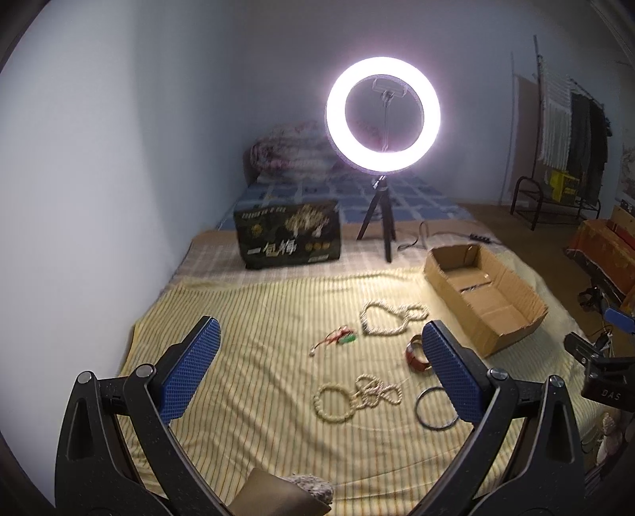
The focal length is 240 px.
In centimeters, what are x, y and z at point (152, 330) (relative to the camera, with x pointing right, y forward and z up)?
(-32.3, 37.8, -15.6)

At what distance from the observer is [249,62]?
1.187 metres

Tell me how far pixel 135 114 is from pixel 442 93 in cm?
196.5

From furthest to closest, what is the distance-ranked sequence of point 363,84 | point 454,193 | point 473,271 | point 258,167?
point 454,193 > point 258,167 > point 473,271 > point 363,84

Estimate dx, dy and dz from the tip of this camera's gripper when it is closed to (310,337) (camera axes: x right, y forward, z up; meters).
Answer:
(-0.013, 0.264, -0.111)

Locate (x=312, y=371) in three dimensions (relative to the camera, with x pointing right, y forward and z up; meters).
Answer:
(-0.009, 0.335, -0.180)

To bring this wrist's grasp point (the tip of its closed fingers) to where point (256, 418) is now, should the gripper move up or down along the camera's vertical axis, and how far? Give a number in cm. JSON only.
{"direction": "down", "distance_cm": 19.0}

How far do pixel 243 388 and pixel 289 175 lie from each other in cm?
113.6

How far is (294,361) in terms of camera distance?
13.80 inches

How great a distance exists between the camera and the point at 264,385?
31.2cm

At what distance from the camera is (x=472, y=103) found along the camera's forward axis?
4.723 feet

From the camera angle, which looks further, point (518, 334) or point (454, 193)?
point (454, 193)

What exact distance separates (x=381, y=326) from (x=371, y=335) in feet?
0.096

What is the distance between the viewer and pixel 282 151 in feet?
3.952

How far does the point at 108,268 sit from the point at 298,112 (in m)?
1.556

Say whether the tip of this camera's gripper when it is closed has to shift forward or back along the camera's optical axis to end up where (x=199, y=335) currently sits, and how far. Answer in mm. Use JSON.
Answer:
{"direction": "back", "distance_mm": 40}

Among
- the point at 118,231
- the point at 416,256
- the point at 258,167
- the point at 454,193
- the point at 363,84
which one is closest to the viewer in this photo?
the point at 118,231

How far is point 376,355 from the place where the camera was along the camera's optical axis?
13.92 inches

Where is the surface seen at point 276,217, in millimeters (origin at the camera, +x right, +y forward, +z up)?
(-93, 532, 73)

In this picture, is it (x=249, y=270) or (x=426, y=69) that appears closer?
(x=249, y=270)

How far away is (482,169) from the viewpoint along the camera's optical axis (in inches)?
68.80

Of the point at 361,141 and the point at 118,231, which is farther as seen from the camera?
the point at 361,141

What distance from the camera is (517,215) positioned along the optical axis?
1.674 metres

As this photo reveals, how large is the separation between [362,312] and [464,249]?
30.1 centimetres

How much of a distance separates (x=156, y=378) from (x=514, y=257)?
2.566ft

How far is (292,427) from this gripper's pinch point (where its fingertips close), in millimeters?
237

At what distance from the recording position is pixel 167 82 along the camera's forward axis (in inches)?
17.65
